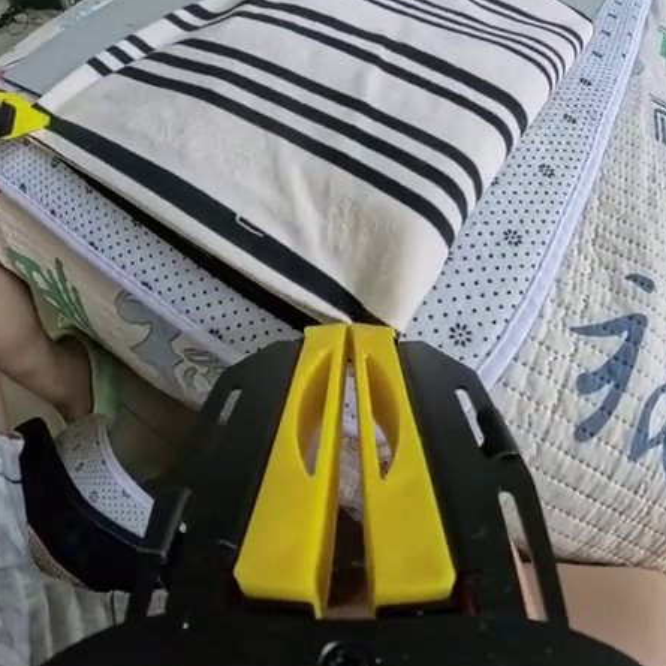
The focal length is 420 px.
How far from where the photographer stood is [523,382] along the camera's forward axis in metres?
0.26

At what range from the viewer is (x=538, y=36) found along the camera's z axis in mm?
333

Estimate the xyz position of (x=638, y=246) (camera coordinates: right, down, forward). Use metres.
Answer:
(0.252, -0.073, 0.291)

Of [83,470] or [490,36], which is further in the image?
[83,470]

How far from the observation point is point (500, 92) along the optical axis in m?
0.30

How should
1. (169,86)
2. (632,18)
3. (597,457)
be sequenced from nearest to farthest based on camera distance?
1. (597,457)
2. (169,86)
3. (632,18)

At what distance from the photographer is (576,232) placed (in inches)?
11.82

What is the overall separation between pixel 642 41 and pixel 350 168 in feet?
1.83

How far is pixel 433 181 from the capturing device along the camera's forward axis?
0.27m

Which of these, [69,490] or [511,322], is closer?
[511,322]

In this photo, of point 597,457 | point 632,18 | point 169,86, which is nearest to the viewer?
point 597,457

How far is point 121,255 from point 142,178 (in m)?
0.06

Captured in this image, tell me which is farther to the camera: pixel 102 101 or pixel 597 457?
pixel 102 101

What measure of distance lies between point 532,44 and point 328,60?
198 millimetres

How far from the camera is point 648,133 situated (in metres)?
0.34

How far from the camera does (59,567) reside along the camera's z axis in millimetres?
414

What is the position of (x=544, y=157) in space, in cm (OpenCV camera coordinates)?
(17.9, -15.0, 31.7)

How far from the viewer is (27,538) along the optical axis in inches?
16.41

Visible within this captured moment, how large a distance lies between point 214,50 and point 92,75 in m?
0.14

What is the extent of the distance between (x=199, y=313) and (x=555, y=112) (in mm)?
368

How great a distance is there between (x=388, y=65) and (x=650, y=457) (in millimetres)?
366

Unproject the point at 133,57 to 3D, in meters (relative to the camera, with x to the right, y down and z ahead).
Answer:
(-0.206, -0.283, 0.355)

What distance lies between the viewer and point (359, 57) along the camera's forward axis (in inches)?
12.73
